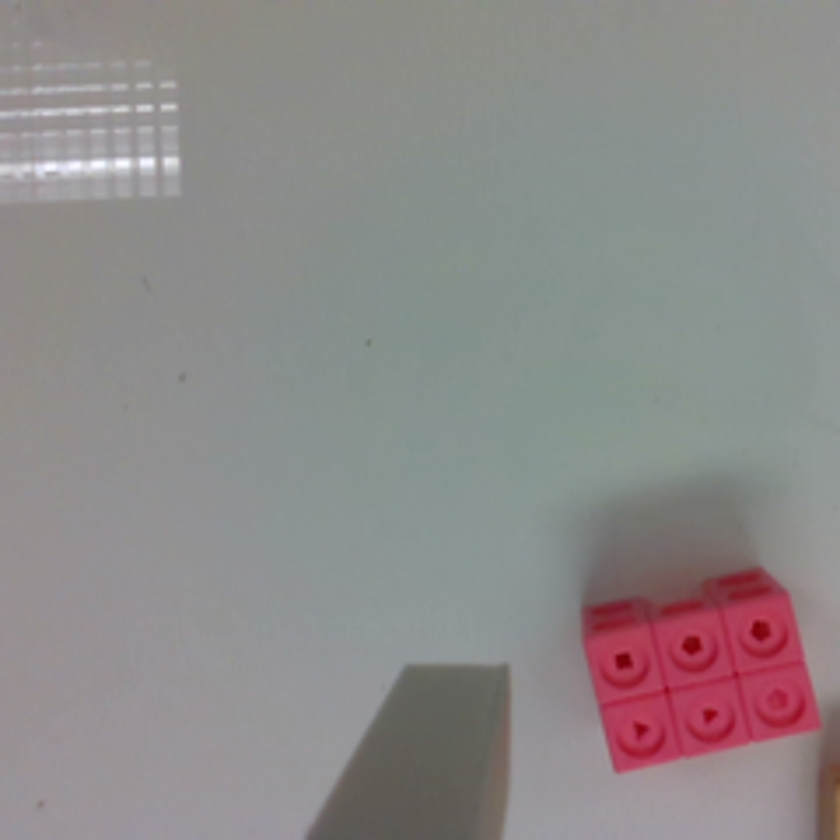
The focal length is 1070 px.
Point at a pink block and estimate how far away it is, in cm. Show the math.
Pixel: (708, 715)
Opposite edges: (676, 726), (740, 709)
Apparent size = √((740 - 676)² + (726 - 709)²) = 66 px
True size ≈ 1.8 cm
Distance = focal length × true size / apparent size = 1070 × 1.8 / 66 = 29.2 cm
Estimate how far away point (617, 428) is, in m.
0.332
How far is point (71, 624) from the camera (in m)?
0.333
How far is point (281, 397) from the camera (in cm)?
33.2
